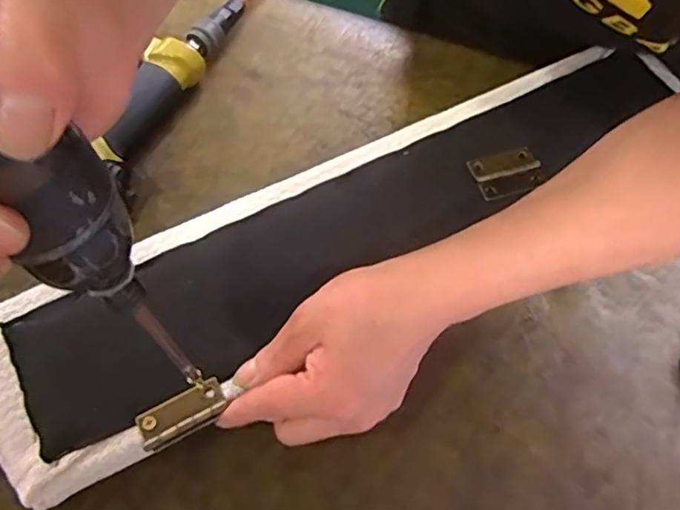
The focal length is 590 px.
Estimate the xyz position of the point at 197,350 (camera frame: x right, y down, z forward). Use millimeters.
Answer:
(-87, 58, 363)

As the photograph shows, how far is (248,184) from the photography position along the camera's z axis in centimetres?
46.4

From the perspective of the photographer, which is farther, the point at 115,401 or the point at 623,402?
the point at 623,402

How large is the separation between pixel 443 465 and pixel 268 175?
9.84 inches

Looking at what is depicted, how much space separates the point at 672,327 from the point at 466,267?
211mm

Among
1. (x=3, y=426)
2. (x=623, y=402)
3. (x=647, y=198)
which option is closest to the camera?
(x=647, y=198)

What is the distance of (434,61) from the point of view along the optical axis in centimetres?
53.6

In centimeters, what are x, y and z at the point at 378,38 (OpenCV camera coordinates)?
(3.7, -20.5, 54.5)

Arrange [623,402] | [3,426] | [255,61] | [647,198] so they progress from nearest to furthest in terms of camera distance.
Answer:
[647,198] < [3,426] < [623,402] < [255,61]

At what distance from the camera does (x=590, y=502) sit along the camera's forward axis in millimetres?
368

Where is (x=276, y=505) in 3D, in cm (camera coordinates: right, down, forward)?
(-3.8, 14.9, 35.8)

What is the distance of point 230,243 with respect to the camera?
15.71 inches

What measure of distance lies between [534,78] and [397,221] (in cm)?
17.9

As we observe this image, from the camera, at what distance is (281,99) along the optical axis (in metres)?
0.507

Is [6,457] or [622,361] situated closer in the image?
[6,457]

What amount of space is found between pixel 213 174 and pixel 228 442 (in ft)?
0.678

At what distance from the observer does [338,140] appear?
48.8 centimetres

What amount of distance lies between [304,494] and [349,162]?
0.741ft

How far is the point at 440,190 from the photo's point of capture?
0.427 m

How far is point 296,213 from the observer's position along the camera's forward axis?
16.33 inches

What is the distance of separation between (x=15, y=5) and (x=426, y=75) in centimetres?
40.9

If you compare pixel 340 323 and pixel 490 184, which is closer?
pixel 340 323

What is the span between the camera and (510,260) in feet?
1.043
